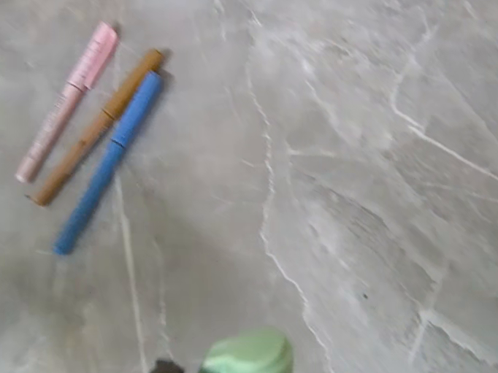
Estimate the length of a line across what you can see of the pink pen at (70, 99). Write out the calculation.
True size ≈ 13.5 cm
Edges: (24, 182), (112, 27)
Apparent size = √((112 − 24)² + (182 − 27)²) = 178 px
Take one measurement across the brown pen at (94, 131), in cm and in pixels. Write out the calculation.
True size ≈ 13.9 cm
Edges: (36, 204), (159, 51)
Apparent size = √((159 − 36)² + (204 − 51)²) = 196 px
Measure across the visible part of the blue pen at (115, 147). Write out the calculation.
True size ≈ 13.6 cm
Edges: (59, 254), (156, 73)
Apparent size = √((156 − 59)² + (254 − 73)²) = 205 px
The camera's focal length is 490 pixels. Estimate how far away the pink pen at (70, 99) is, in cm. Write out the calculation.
Distance = focal length × true size / apparent size = 490 × 13.5 / 178 = 37.2 cm
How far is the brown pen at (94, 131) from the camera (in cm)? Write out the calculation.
Distance = focal length × true size / apparent size = 490 × 13.9 / 196 = 34.8 cm
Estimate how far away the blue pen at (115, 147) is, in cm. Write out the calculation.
Distance = focal length × true size / apparent size = 490 × 13.6 / 205 = 32.5 cm
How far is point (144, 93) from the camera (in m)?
0.358
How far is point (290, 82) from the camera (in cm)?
32.6
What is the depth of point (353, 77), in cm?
30.9
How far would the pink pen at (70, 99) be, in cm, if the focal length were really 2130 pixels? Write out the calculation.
Distance = focal length × true size / apparent size = 2130 × 13.5 / 178 = 161.5 cm
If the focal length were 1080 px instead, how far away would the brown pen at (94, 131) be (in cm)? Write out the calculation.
Distance = focal length × true size / apparent size = 1080 × 13.9 / 196 = 76.6 cm
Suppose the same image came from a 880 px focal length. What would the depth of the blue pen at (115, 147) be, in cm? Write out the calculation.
Distance = focal length × true size / apparent size = 880 × 13.6 / 205 = 58.4 cm
